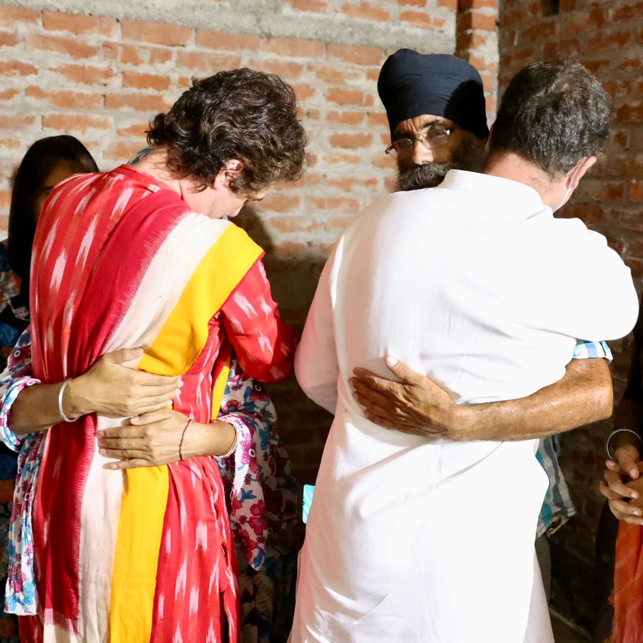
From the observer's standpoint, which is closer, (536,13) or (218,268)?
(218,268)

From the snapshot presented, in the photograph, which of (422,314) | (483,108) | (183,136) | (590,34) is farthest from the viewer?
(590,34)

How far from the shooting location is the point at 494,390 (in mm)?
1301

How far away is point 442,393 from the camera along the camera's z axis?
4.22 ft

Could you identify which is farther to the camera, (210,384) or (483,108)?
(483,108)

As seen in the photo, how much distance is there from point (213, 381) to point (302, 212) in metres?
1.22

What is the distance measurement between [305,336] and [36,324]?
600 mm

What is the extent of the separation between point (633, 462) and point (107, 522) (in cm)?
124

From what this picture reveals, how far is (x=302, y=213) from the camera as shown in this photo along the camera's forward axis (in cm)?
267

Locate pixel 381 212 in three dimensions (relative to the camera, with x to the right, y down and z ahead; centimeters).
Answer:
(12, -21, 132)

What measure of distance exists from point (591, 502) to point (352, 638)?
154 cm

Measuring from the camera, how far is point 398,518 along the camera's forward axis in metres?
1.33

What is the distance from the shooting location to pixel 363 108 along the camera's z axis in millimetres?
2702

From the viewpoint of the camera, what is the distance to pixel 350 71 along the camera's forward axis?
2.66 meters

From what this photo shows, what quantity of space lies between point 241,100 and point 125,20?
1.07 m

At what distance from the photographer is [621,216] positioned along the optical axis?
2.36 m

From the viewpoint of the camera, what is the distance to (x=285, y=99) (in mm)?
1584

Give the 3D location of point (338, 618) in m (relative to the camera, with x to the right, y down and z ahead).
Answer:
(0.03, 0.61, 1.40)

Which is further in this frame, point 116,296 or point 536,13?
point 536,13

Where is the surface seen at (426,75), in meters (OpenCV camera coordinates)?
(0.30, -0.72, 1.98)

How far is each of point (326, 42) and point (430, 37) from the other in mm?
476

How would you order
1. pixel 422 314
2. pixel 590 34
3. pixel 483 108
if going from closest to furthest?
1. pixel 422 314
2. pixel 483 108
3. pixel 590 34

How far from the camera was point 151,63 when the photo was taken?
2.36 m
